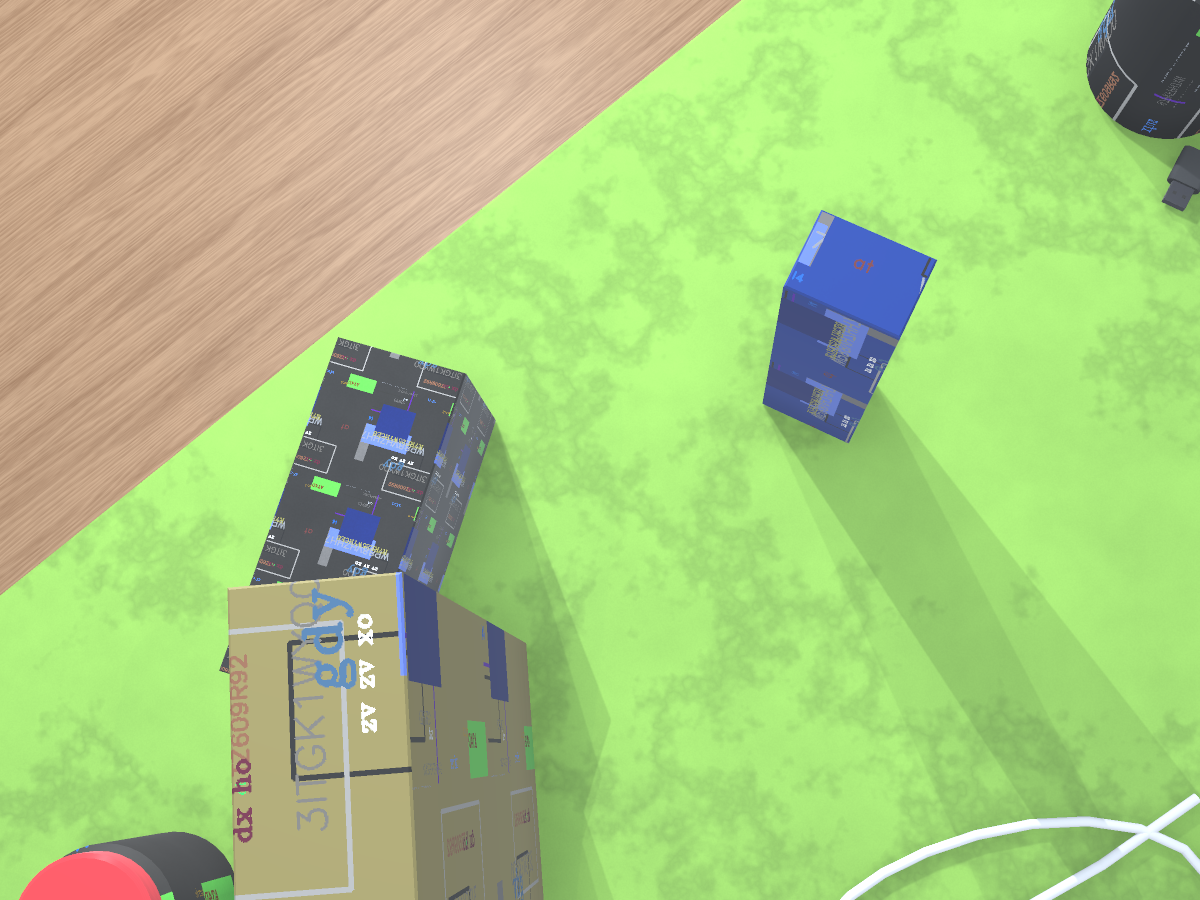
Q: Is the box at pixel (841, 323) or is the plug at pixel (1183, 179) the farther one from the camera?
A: The plug.
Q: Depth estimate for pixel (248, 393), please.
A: 163.1 cm.
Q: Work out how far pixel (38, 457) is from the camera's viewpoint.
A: 163.3 cm.
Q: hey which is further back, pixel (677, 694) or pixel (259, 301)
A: Pixel (259, 301).
